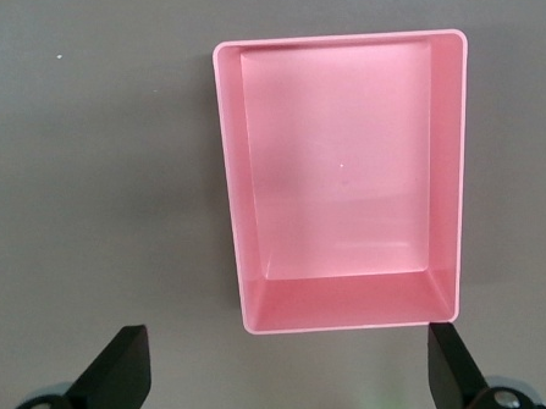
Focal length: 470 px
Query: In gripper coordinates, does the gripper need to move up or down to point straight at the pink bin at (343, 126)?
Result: up
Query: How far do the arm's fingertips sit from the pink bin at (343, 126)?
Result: 41.4 cm
